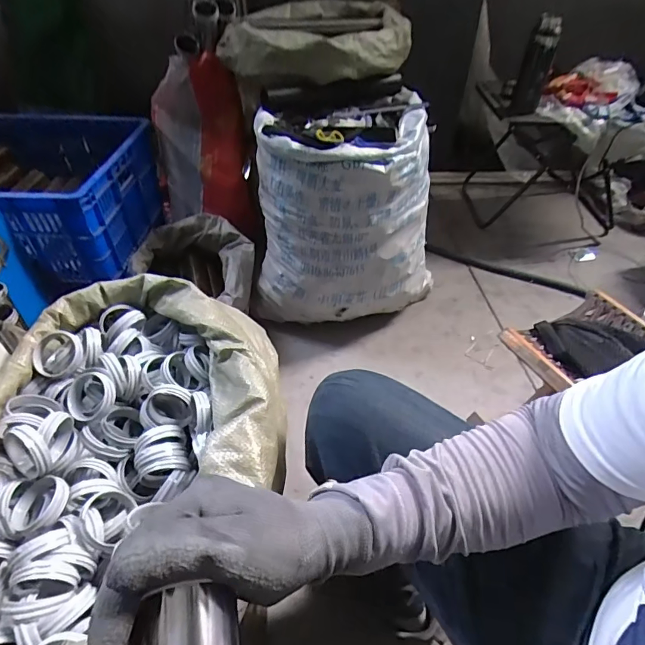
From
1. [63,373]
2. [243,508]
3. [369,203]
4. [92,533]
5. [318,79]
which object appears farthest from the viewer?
[318,79]

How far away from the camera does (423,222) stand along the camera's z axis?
1095 mm

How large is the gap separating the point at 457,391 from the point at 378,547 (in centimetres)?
82.3

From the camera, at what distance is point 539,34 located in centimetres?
114.0

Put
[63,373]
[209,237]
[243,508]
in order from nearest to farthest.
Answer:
[243,508], [63,373], [209,237]

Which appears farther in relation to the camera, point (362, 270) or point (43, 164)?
point (43, 164)

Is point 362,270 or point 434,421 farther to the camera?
point 362,270

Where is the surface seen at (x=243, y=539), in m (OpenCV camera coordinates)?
(-0.043, 0.118, 0.236)

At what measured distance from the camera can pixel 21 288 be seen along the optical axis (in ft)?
3.29

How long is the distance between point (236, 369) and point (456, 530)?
1.016 feet

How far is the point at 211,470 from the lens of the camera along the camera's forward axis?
1.464 feet

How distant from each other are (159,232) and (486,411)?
1.00 metres

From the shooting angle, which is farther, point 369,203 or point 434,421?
point 369,203

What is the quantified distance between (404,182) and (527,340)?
1.340ft

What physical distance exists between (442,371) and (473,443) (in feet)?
2.54

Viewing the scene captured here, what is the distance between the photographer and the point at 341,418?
47.0cm

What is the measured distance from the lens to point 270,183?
1.02 m

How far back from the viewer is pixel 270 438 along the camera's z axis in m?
0.48

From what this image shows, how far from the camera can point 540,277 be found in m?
1.36

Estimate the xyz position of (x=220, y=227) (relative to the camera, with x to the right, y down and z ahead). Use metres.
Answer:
(-0.283, -0.263, 1.247)

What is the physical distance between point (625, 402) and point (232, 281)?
0.92m

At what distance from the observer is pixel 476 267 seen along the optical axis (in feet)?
4.62

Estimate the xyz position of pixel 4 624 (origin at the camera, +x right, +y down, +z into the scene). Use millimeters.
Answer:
(-284, 270, 390)
